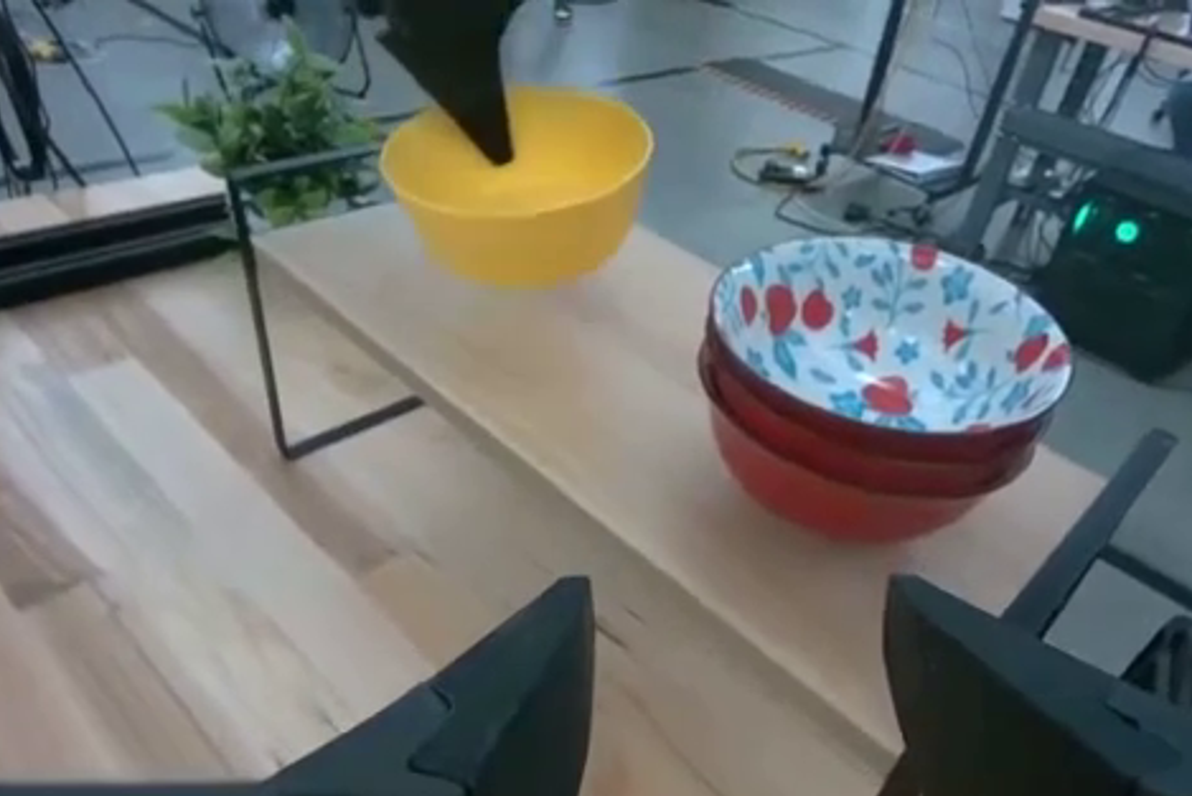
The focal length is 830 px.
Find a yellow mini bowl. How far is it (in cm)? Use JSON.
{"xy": [524, 225], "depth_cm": 32.7}
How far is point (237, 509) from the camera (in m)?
0.475
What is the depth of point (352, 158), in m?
0.639
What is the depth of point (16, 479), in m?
0.468
